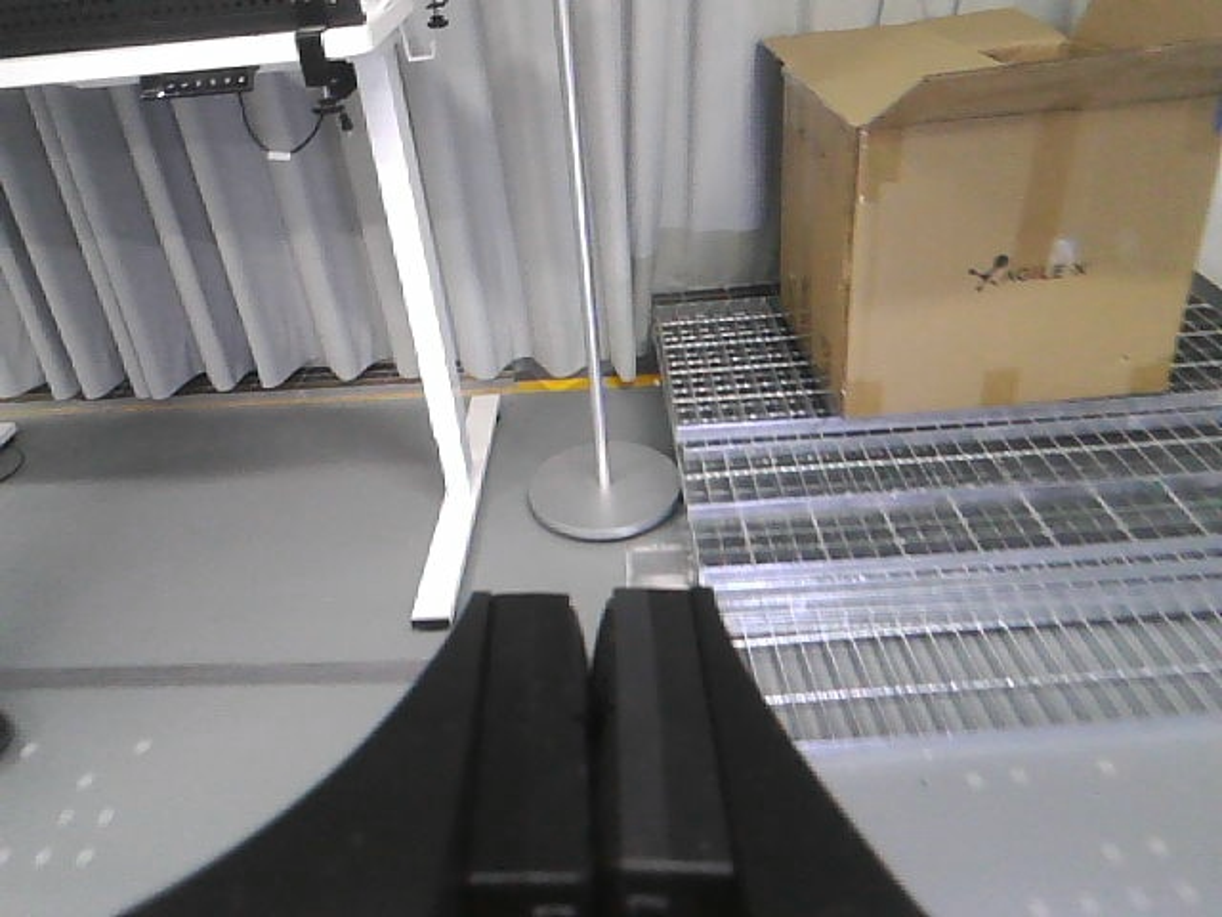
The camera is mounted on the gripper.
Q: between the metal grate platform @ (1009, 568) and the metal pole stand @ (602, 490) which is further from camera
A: The metal pole stand.
